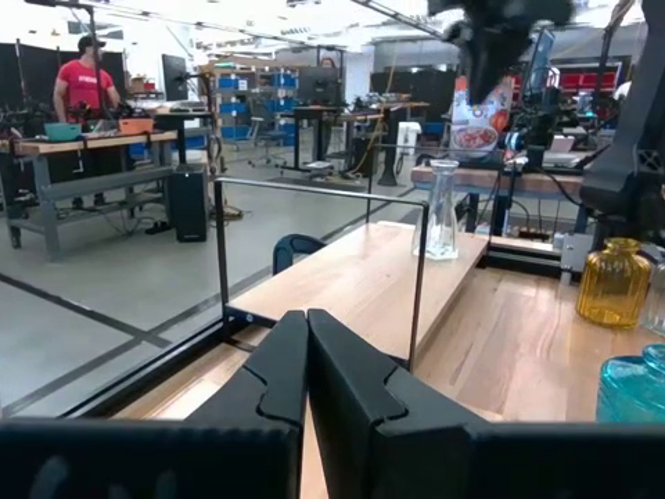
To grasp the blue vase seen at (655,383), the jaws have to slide right.
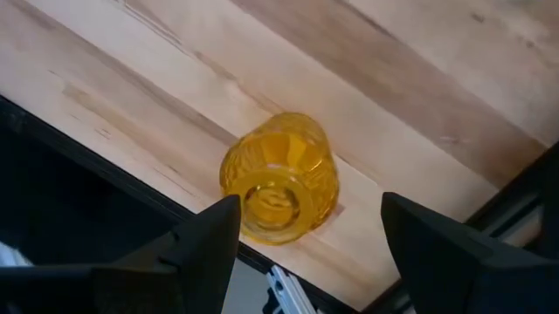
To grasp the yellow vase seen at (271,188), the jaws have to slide left.
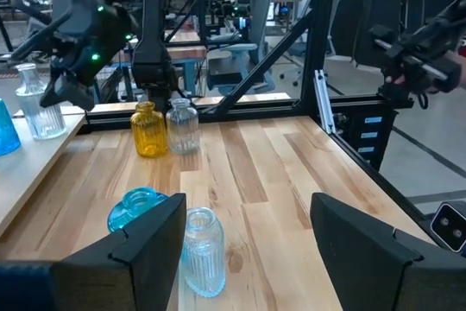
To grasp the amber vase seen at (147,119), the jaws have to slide left.
